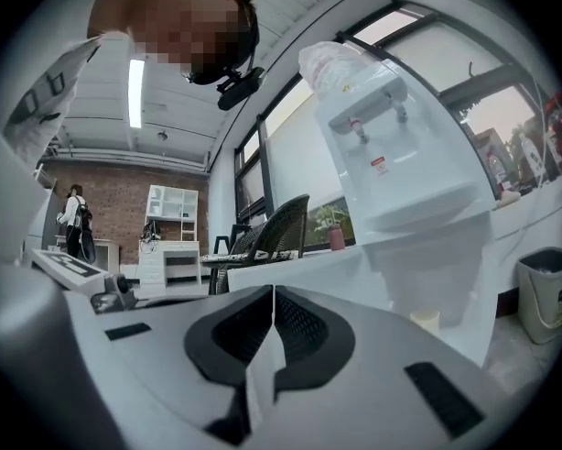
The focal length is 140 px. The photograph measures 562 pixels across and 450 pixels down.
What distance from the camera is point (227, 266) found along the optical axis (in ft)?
1.29

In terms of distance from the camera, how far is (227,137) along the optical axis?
89.23 inches

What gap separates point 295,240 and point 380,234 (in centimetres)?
37.1

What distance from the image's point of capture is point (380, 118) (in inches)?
9.82

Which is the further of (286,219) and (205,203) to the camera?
(205,203)

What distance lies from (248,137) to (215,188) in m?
1.18

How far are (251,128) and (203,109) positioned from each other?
936mm

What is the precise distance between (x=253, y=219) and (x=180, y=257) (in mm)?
1515

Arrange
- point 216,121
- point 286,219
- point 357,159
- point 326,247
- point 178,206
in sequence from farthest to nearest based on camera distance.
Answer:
1. point 178,206
2. point 216,121
3. point 326,247
4. point 286,219
5. point 357,159

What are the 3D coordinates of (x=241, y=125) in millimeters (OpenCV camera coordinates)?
(-697, -1756, 2044)

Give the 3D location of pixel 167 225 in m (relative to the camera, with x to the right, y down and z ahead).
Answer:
(-2.291, 0.035, 2.327)

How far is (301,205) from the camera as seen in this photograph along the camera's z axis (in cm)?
49.2

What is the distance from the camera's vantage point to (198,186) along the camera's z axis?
2946 mm

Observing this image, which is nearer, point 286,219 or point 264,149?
point 286,219

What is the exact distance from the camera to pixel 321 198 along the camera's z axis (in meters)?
1.15

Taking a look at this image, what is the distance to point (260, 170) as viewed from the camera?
77.74 inches

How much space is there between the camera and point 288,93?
58.43 inches
